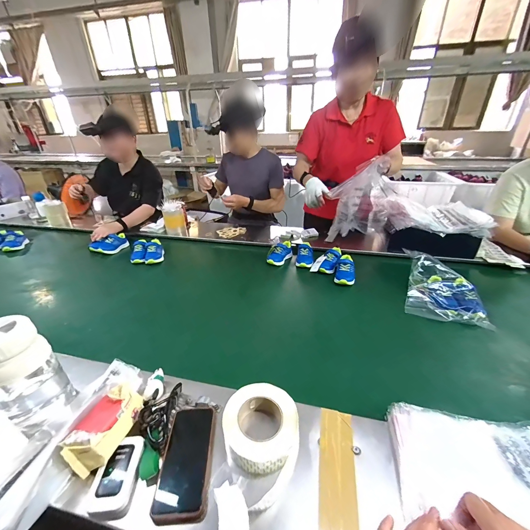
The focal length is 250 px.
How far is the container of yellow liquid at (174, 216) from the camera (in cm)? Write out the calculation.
Opposite edges: (171, 200), (179, 236)
Real span across the line of sight ≈ 20.8 cm
Apparent span = √((179 - 171)² + (236 - 200)²) = 37 px
Depth = focal length × real span / apparent span = 250 × 20.8 / 37 = 140.5 cm
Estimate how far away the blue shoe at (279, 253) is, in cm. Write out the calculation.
Opposite edges: (267, 255), (292, 255)
Real span across the line of sight ≈ 11.2 cm
Apparent span = 292 - 267 = 25 px
Depth = focal length × real span / apparent span = 250 × 11.2 / 25 = 112.0 cm
